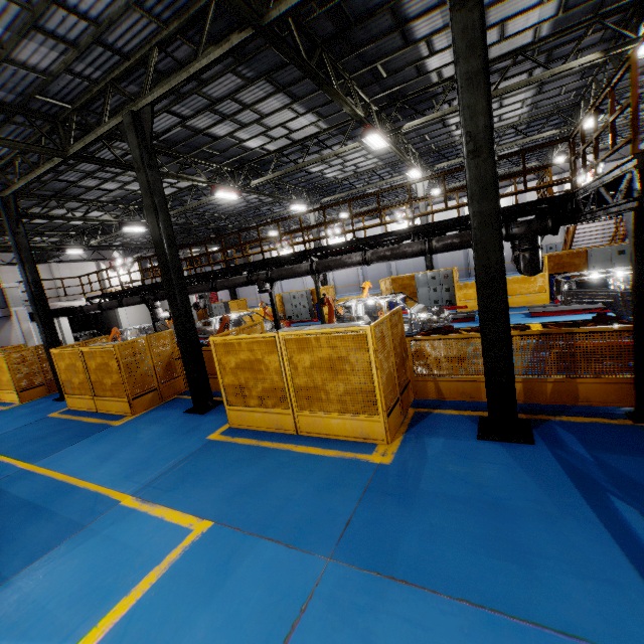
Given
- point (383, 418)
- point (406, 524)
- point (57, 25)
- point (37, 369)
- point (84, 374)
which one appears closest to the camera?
point (406, 524)

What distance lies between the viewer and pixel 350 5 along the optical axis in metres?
7.46

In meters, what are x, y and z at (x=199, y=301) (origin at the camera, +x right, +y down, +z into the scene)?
(-8.01, -1.35, 21.09)

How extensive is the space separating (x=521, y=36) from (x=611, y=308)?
8.63 m

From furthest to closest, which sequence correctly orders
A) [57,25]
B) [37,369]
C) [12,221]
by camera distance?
[37,369] → [12,221] → [57,25]

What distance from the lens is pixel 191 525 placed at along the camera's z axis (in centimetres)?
472

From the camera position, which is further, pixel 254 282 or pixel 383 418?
pixel 254 282

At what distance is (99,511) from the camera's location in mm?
5426

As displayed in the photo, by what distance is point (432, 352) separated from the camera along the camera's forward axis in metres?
7.21

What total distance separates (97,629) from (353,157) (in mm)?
19558

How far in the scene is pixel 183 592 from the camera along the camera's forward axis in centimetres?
368

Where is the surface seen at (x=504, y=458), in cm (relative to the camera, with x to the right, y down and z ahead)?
(283, 212, 500)

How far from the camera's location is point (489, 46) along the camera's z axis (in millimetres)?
9844

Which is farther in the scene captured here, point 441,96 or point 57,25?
point 441,96

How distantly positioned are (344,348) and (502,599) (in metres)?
3.81

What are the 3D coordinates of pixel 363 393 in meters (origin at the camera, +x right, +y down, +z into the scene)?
(0.77, 1.33, 5.95)

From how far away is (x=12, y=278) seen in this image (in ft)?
85.1

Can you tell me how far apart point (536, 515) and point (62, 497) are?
25.6ft

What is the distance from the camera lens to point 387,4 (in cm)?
758

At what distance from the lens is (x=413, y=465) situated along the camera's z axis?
205 inches

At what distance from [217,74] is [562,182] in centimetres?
968

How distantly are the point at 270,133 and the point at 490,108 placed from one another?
1074 centimetres

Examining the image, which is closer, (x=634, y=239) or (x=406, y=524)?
(x=406, y=524)
